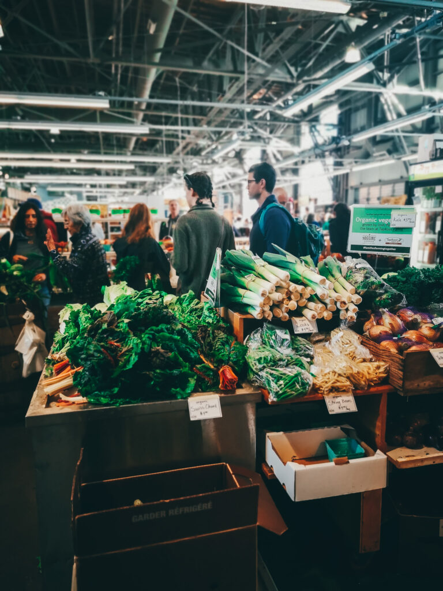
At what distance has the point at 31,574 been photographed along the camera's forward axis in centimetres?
206

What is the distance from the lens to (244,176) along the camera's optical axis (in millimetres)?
16047

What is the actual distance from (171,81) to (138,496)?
1113 centimetres

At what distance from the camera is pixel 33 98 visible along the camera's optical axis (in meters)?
5.72

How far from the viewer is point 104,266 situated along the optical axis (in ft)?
12.4

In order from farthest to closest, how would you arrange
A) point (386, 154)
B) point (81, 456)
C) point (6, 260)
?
point (386, 154) > point (6, 260) > point (81, 456)

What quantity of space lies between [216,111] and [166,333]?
10049mm

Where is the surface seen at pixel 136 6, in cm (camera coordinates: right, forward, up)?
(-148, 698, 503)

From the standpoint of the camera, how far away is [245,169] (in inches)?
661

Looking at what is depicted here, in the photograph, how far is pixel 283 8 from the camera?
6668mm

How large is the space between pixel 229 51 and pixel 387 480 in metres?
7.81

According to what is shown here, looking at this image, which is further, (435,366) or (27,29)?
(27,29)

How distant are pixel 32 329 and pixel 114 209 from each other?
4990 millimetres

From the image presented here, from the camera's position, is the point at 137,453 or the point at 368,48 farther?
the point at 368,48

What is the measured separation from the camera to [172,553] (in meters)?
1.36

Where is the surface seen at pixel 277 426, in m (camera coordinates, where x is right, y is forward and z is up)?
(0.33, 2.34, -0.77)

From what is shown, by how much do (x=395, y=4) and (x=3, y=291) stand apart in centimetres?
530

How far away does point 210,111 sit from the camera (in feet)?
36.7

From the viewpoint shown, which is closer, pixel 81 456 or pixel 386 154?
pixel 81 456

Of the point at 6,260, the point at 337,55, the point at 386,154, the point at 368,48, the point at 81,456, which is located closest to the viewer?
the point at 81,456

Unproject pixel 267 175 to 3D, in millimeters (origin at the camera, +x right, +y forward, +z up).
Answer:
(341, 2982, 895)

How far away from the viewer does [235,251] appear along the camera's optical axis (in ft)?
7.59

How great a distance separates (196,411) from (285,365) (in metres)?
0.46
